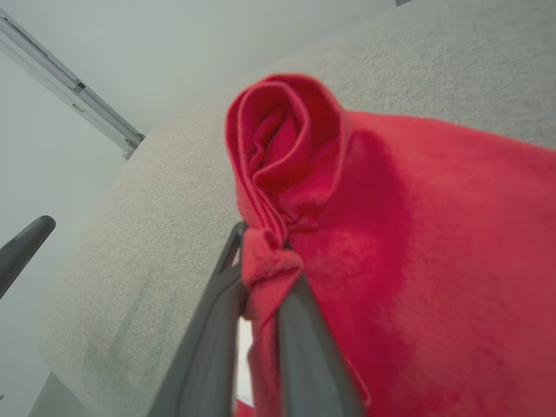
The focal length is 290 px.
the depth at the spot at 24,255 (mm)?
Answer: 166 millimetres.
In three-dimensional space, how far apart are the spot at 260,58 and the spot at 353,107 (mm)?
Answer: 573 millimetres.
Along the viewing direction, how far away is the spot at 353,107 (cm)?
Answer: 24.7 centimetres.
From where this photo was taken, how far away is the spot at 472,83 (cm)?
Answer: 19.8 centimetres.
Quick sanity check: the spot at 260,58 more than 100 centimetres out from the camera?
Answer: No.
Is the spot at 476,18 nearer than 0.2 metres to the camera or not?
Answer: No.
